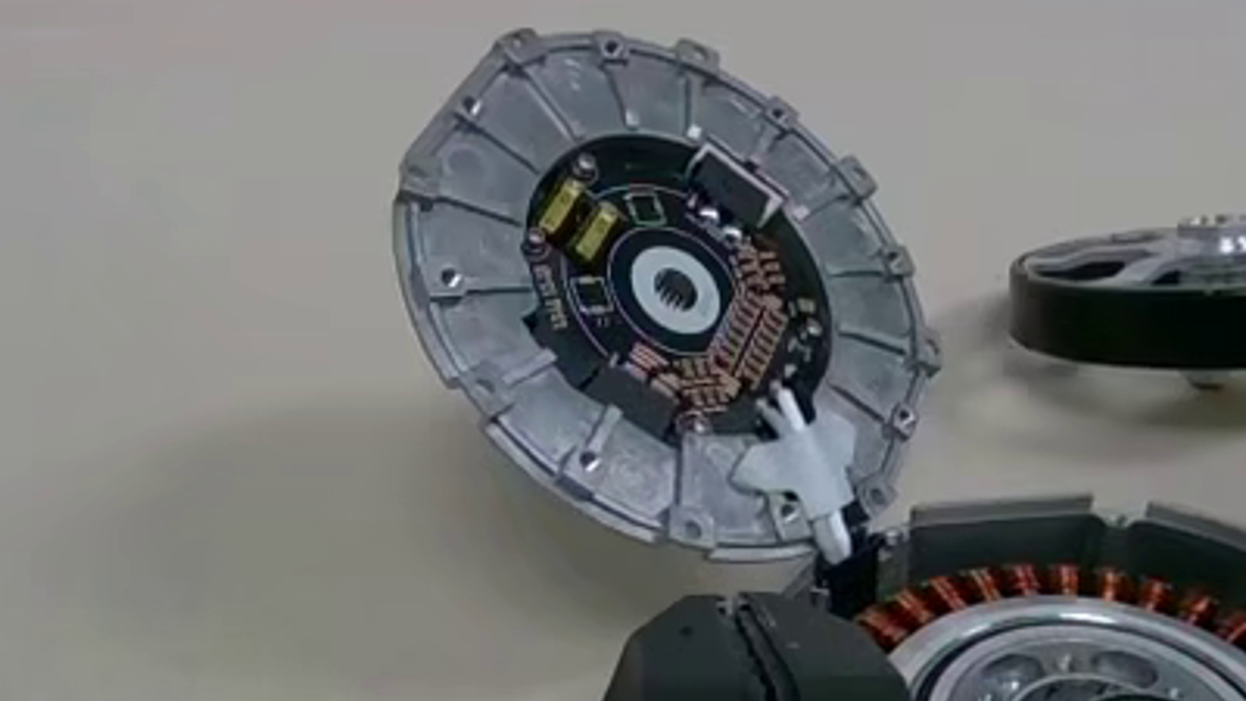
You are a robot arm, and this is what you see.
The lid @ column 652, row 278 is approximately 8.3 cm in width.
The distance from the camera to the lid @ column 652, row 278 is 18.2 cm.
